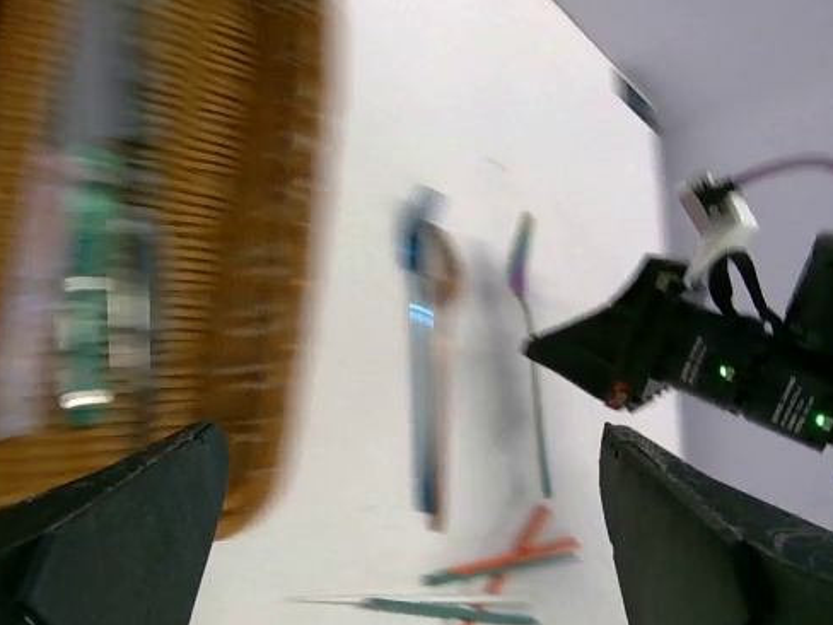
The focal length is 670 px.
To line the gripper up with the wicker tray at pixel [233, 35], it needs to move 10.1 centimetres left.
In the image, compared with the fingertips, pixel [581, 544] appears lower.
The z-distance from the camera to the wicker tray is 34.5 centimetres.
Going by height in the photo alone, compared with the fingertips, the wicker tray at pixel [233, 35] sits higher.
